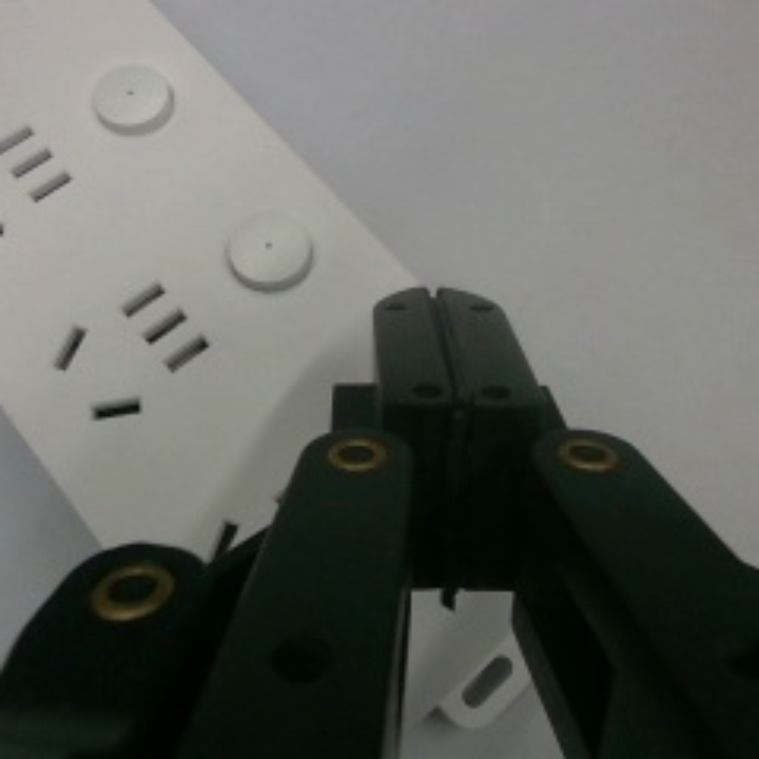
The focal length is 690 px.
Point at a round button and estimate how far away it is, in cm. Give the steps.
Location: (270, 251)
Endpoints: (229, 251), (311, 251)
Size in the image = 311 - 229 = 82 px
Physical size ≈ 1.4 cm
Depth = focal length · physical size / size in the image = 690 · 1.4 / 82 = 11.8 cm
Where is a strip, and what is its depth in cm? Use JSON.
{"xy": [4, 238], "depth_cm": 11.8}
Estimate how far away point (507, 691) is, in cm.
12.0
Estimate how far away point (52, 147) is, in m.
0.125
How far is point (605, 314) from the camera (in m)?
0.154
